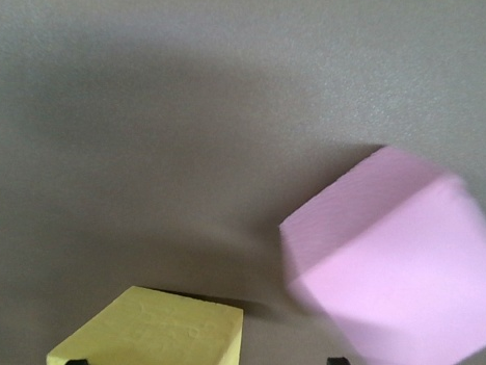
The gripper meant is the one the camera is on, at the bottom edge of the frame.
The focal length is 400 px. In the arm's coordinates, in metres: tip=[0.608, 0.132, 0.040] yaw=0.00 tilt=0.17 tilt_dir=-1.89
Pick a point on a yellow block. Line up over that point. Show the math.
Yellow block: at (161, 350)
Where the gripper would land: (209, 363)
Error right in the image ≈ -0.018 m
Error up in the image ≈ 0.010 m
Image right, in the arm's axes = (cos(yaw), sin(yaw)) = (cos(0.00), sin(0.00)) = (1.000, 0.000)
Image up, in the arm's axes = (-sin(yaw), cos(yaw)) = (0.000, 1.000)
Move = error right * image right + error up * image up = -0.018 * (1.000, 0.000) + 0.010 * (0.000, 1.000) = (-0.018, 0.010) m
New position = tip + move = (0.608, 0.132) + (-0.018, 0.010) = (0.590, 0.142) m
Distance to move = sqrt((-0.018)^2 + 0.010^2) = 0.021 m
Lined up before moving (within 0.02 m)? 0.021 >= 0.02, so no
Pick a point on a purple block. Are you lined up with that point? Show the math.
Purple block: at (394, 252)
Where the gripper would land: (209, 363)
Error right in the image ≈ 0.063 m
Error up in the image ≈ 0.055 m
Image right, in the arm's axes = (cos(yaw), sin(yaw)) = (cos(0.00), sin(0.00)) = (1.000, 0.000)
Image up, in the arm's axes = (-sin(yaw), cos(yaw)) = (0.000, 1.000)
Move = error right * image right + error up * image up = 0.063 * (1.000, 0.000) + 0.055 * (0.000, 1.000) = (0.063, 0.055) m
New position = tip + move = (0.608, 0.132) + (0.063, 0.055) = (0.671, 0.187) m
Distance to move = sqrt(0.063^2 + 0.055^2) = 0.084 m
Lined up (within 0.02 m)? 0.084 >= 0.02, so no
